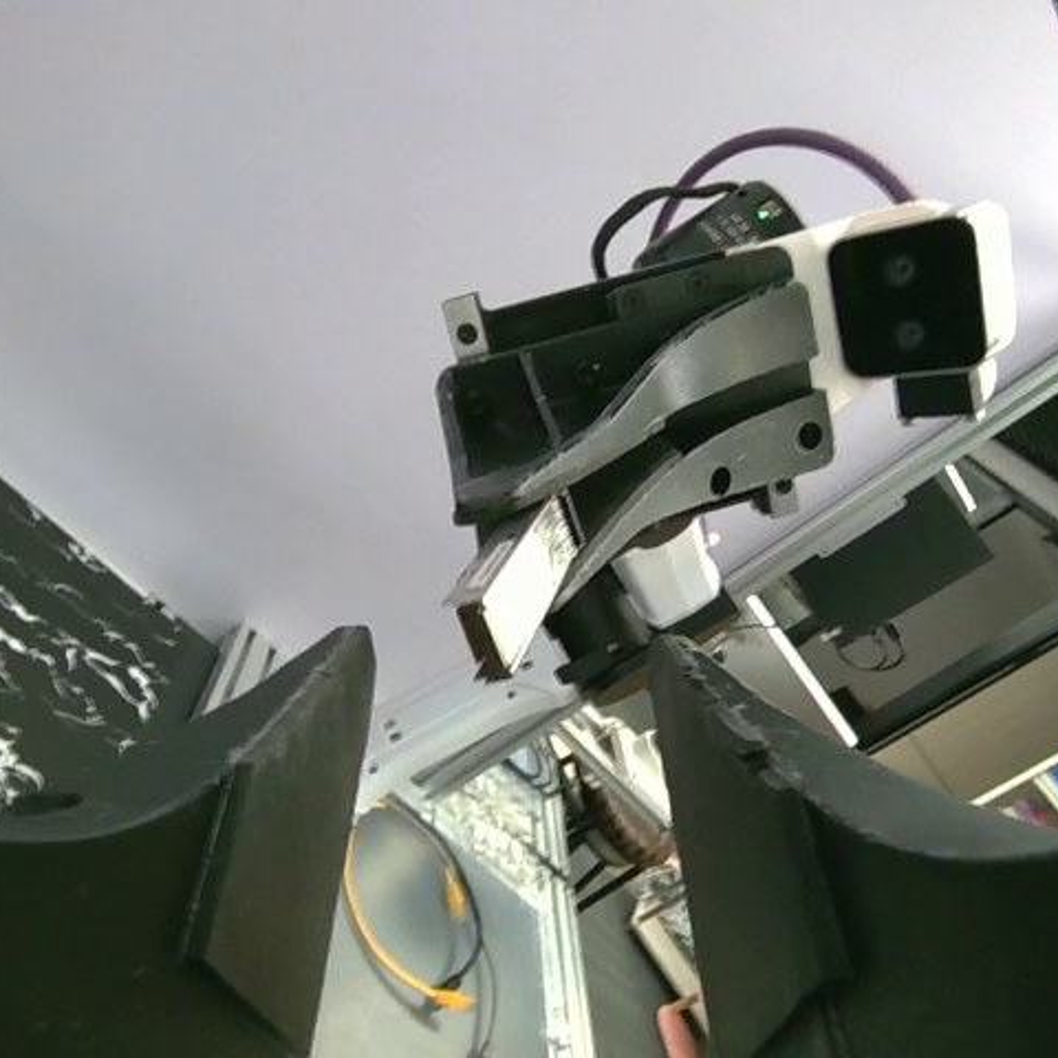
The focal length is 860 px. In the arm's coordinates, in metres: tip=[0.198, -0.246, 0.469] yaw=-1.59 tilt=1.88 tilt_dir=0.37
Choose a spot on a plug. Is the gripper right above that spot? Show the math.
Plug: pixel (514, 594)
Where the gripper would land: (510, 648)
Gap right in the picture ≈ -0.008 m
Gap up in the picture ≈ -0.001 m
Picture right, in the arm's axes = (cos(yaw), sin(yaw)) = (cos(-1.59), sin(-1.59)) = (-0.019, -1.000)
Picture up, in the arm's axes = (-sin(yaw), cos(yaw)) = (1.000, -0.019)
Move = gap right · picture right + gap up · picture up = -0.008 · (-0.019, -1.000) + (-0.001) · (1.000, -0.019) = (-0.001, 0.008) m
Target = tip + move = (0.198, -0.246) + (-0.001, 0.008) = (0.197, -0.238) m
Length of the move = √((-0.001)² + 0.008²) = 0.008 m
Lined up (within 0.02 m)? 0.008 < 0.02, so yes
